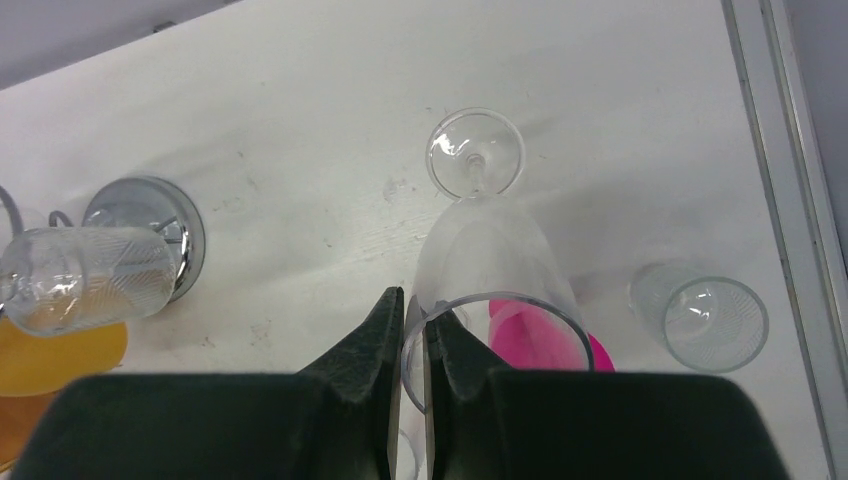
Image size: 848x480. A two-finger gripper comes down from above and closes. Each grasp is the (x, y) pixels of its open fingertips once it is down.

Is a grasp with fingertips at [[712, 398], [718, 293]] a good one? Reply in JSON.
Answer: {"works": false, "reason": "finger_hits_object"}

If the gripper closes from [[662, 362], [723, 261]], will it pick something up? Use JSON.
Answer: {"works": true}

